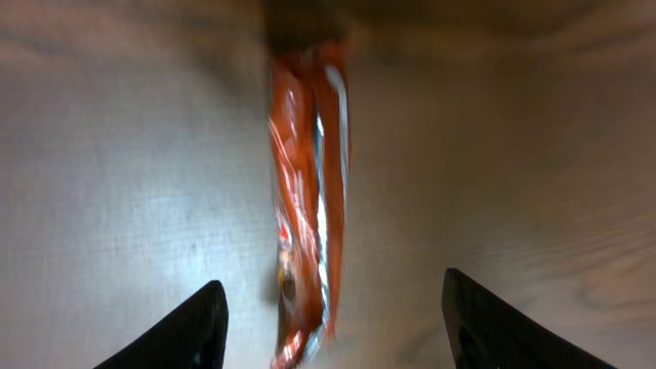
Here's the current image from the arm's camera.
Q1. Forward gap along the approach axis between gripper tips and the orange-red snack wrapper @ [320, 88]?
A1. The orange-red snack wrapper @ [320, 88] is 0.082 metres ahead.

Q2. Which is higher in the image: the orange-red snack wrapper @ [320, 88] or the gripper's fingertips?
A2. The orange-red snack wrapper @ [320, 88] is higher in the image.

